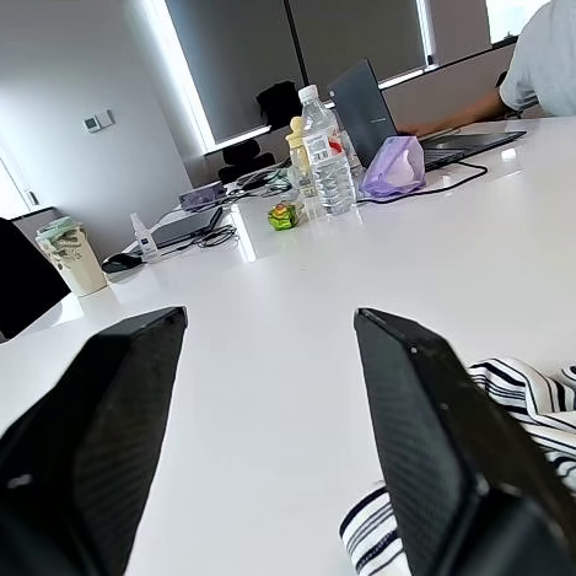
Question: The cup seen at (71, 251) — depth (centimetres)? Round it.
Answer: Roughly 73 centimetres

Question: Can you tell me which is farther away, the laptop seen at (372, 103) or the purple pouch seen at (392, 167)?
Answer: The laptop

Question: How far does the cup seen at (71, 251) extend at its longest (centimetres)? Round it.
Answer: Roughly 16 centimetres

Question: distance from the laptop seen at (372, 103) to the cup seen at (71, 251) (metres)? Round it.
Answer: Roughly 0.69 metres

